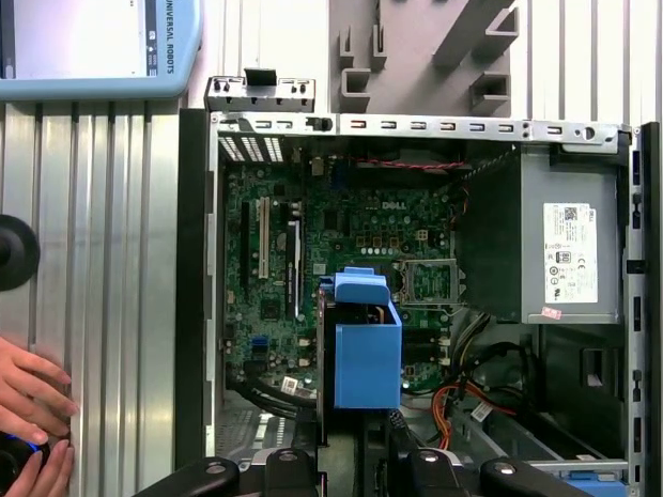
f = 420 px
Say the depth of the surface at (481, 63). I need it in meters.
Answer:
0.49 m
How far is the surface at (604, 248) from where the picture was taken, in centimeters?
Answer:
33 cm
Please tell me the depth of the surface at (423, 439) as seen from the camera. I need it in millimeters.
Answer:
445 mm
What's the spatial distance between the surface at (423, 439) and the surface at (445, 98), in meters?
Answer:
0.38 m
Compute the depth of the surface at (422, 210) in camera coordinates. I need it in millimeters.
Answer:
466 mm
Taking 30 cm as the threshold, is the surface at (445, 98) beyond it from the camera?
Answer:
yes
